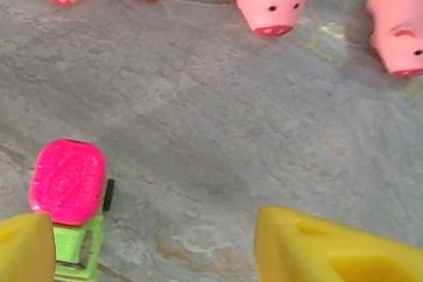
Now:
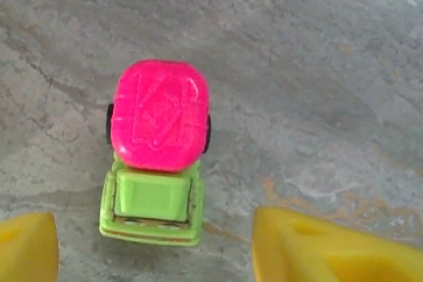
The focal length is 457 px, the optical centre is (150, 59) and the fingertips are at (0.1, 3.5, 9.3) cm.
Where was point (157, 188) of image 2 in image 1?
[58, 237]
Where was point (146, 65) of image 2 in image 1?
[60, 144]
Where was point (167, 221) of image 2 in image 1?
[64, 263]
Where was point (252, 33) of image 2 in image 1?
[159, 117]
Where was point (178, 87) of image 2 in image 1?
[81, 162]
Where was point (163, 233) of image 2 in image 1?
[65, 272]
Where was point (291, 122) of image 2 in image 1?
[182, 191]
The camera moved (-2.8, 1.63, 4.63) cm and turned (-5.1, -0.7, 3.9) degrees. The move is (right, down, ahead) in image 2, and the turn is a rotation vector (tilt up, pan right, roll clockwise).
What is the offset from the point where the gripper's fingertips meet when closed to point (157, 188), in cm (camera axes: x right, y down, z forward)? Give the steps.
In image 1: (58, 237)
Lens distortion: small
Corrected for the turn = (58, 237) rotated by (5.1, 0.7, -3.9) degrees = (77, 197)
Disparity in x = 77 - 157 = -80 px
Pixels from centre = 77 - 150 = -73 px
Depth = (focal length · move right - pixels from centre · move ahead) / disparity = (457 · (-2.8) - (-73) · 4.63) / (-80) = (-1279.6 - (-337.99)) / (-80) = -941.61 / (-80) = 11.8 cm
Right of the camera = (x - centre x) · depth / focal length = (157 - 150) · 11.8 / 457 = 0.2 cm
Down from the camera = (y - centre y) · depth / focal length = (188 - 59) · 11.8 / 457 = 3.3 cm
From the fingertips = (right, down, depth) - fingertips = (0.2, 3.3, 11.8) - (0.1, 3.5, 9.3) = (0.1, -0.2, 2.5) cm
Between the fingers? no
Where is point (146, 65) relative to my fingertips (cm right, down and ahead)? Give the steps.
In image 1: (60, 144)
Lens distortion: small
Corrected for the turn = (60, 144) rotated by (5.1, 0.7, -3.9) degrees = (71, 108)
Disparity in x = 71 - 146 = -75 px
Pixels from centre = 71 - 150 = -79 px
Depth = (focal length · move right - pixels from centre · move ahead) / disparity = (457 · (-2.8) - (-79) · 4.63) / (-75) = (-1279.6 - (-365.77)) / (-75) = -913.83 / (-75) = 12.2 cm
Right of the camera = (x - centre x) · depth / focal length = (146 - 150) · 12.2 / 457 = -0.1 cm
Down from the camera = (y - centre y) · depth / focal length = (65 - 59) · 12.2 / 457 = 0.2 cm
From the fingertips = (right, down, depth) - fingertips = (-0.1, 0.2, 12.2) - (0.1, 3.5, 9.3) = (-0.2, -3.3, 2.9) cm
Between the fingers? no
